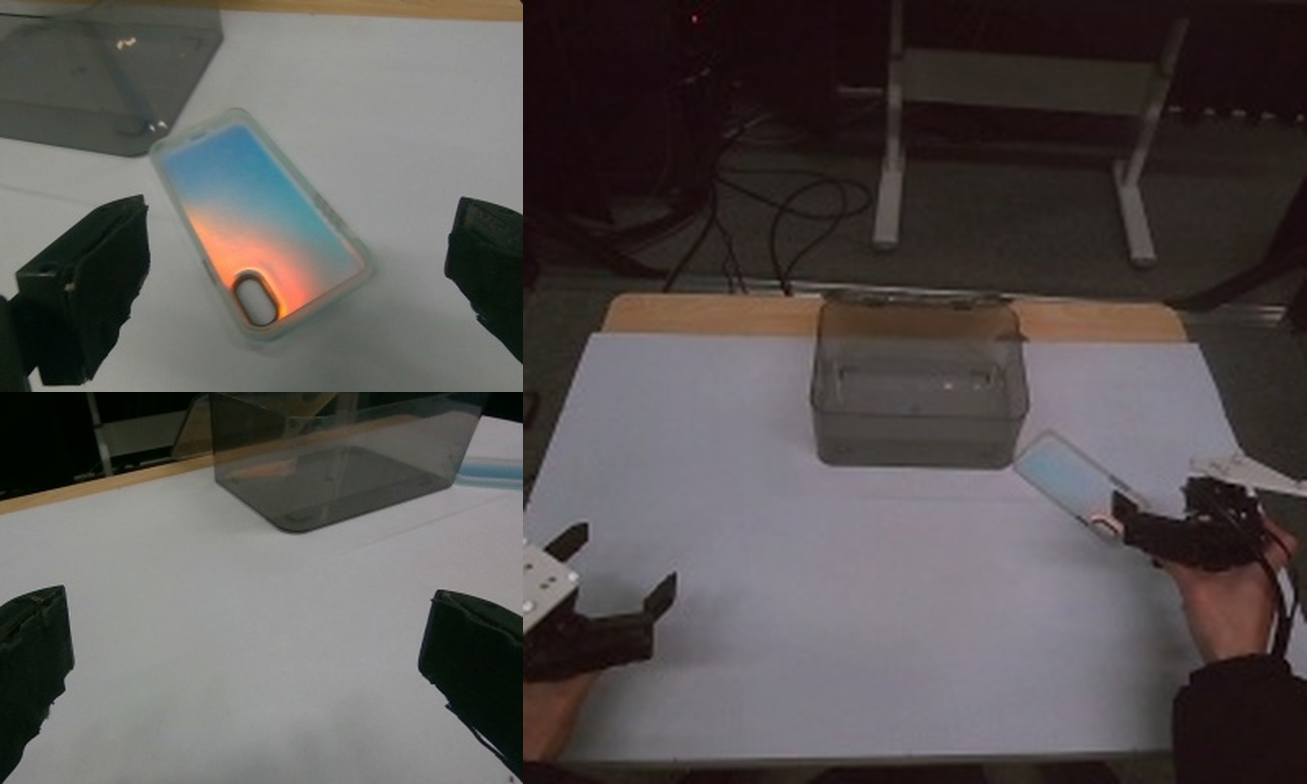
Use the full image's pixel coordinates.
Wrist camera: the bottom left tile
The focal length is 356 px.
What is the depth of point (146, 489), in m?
0.41
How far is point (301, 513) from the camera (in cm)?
30.7
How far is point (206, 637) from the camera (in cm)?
22.9
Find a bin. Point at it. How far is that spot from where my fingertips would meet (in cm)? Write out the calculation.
Where the fingertips would meet: at (242, 611), depth ≈ 11.4 cm
Bin: at (347, 454), depth ≈ 29.0 cm
Forward = object depth − fingertip depth = 29.0 − 11.4 = 17.6 cm
Right of the fingertips ≈ 10.1 cm
Down from the fingertips ≈ -11.7 cm
Straight-line distance = √(forward² + right² + down²) = √(17.6² + 10.1² + (-11.7)²) = 23.4 cm
